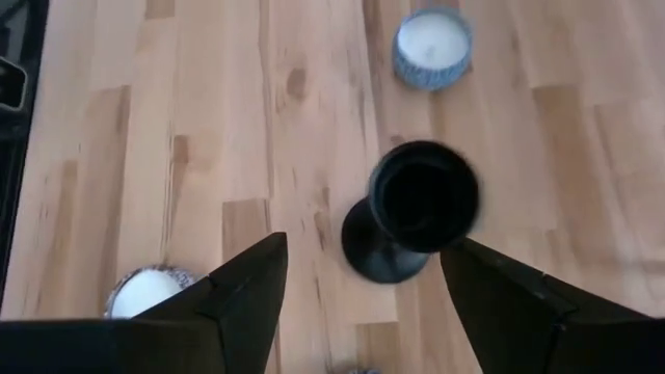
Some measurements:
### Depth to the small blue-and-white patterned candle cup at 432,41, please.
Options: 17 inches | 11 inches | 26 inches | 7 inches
11 inches

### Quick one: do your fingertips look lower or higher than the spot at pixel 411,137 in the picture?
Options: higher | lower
lower

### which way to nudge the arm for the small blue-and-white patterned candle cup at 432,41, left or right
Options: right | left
right

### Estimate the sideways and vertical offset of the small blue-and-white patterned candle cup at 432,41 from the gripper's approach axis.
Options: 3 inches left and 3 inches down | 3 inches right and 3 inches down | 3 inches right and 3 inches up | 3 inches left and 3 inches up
3 inches right and 3 inches up

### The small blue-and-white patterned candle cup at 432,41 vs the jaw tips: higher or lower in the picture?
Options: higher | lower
higher

